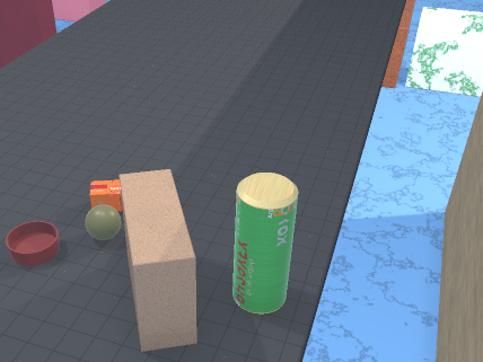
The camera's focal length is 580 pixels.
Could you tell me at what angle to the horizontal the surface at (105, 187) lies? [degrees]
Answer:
1
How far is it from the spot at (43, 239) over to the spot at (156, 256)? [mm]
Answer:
226
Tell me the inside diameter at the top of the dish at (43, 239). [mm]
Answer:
53
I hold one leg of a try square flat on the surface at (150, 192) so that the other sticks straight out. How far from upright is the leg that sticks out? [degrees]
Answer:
0
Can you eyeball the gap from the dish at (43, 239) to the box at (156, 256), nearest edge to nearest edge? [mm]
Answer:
76
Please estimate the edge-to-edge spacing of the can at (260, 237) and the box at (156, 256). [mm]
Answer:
46
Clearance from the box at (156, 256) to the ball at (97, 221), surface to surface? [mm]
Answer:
25
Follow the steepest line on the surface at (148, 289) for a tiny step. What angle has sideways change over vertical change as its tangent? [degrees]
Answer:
0
